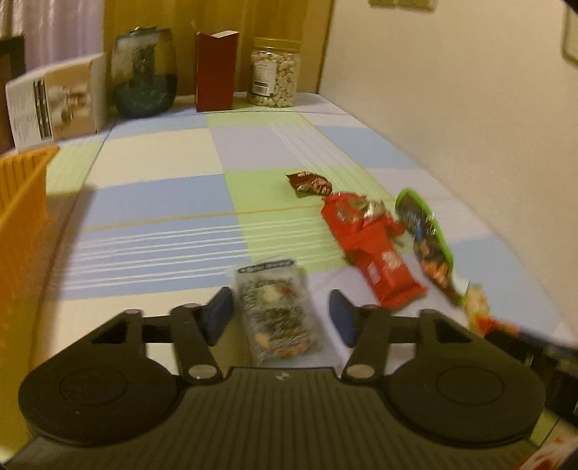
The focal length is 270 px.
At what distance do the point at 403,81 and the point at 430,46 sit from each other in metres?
0.084

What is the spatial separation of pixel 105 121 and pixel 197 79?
0.190 m

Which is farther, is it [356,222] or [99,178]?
[99,178]

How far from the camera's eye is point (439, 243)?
189 mm

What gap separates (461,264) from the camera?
0.705 ft

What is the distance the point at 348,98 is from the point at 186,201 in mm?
436

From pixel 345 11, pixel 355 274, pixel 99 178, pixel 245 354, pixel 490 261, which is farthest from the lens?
pixel 345 11

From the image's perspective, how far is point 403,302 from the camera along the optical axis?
0.168 meters

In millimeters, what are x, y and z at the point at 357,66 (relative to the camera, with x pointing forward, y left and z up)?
(461, -155, 331)

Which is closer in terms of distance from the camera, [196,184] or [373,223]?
[373,223]

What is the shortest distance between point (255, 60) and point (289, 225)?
375 mm

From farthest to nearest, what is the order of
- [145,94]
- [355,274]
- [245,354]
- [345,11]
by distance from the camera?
[345,11] → [145,94] → [355,274] → [245,354]

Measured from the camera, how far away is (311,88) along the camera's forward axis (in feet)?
1.986

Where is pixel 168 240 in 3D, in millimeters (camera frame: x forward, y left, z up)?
(202, 90, -9)

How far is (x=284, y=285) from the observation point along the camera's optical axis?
0.494ft

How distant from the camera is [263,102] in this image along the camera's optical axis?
18.73 inches

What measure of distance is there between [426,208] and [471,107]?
0.197 meters

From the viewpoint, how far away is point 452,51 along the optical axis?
0.258 meters

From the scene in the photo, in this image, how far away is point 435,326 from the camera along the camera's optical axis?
0.081 m

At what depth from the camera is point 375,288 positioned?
6.94 inches

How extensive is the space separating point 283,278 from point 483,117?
32.1 centimetres

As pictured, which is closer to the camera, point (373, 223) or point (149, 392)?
point (149, 392)

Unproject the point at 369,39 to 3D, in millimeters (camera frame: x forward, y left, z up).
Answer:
(405, -168, 366)
